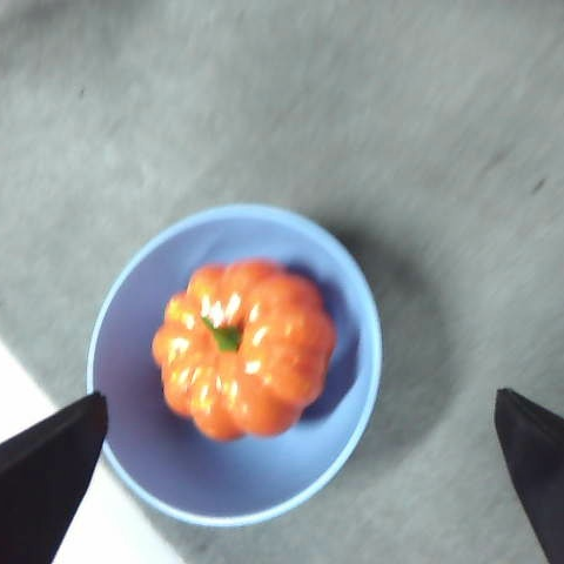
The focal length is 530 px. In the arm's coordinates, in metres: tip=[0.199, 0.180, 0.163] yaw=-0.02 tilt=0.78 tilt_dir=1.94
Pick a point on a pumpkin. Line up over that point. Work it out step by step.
Pumpkin: at (244, 346)
Where the gripper would land: (403, 438)
Offset right in the image ≈ -0.053 m
Offset up in the image ≈ 0.033 m
Image right, in the arm's axes = (cos(yaw), sin(yaw)) = (cos(-0.02), sin(-0.02)) = (1.000, -0.020)
Image up, in the arm's axes = (-sin(yaw), cos(yaw)) = (0.020, 1.000)
Move = offset right * image right + offset up * image up = -0.053 * (1.000, -0.020) + 0.033 * (0.020, 1.000) = (-0.052, 0.034) m
Goal = tip + move = (0.199, 0.180) + (-0.052, 0.034) = (0.147, 0.214) m
Distance to move = sqrt((-0.052)^2 + 0.034^2) = 0.062 m
Lined up already (within 0.02 m)? 0.062 >= 0.02, so no
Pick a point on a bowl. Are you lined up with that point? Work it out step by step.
Bowl: at (127, 394)
Where the gripper would land: (403, 438)
Offset right in the image ≈ -0.121 m
Offset up in the image ≈ 0.019 m
Image right, in the arm's axes = (cos(yaw), sin(yaw)) = (cos(-0.02), sin(-0.02)) = (1.000, -0.020)
Image up, in the arm's axes = (-sin(yaw), cos(yaw)) = (0.020, 1.000)
Move = offset right * image right + offset up * image up = -0.121 * (1.000, -0.020) + 0.019 * (0.020, 1.000) = (-0.121, 0.021) m
Goal = tip + move = (0.199, 0.180) + (-0.121, 0.021) = (0.078, 0.201) m
Distance to move = sqrt((-0.121)^2 + 0.021^2) = 0.123 m
Lined up (within 0.02 m)? 0.123 >= 0.02, so no
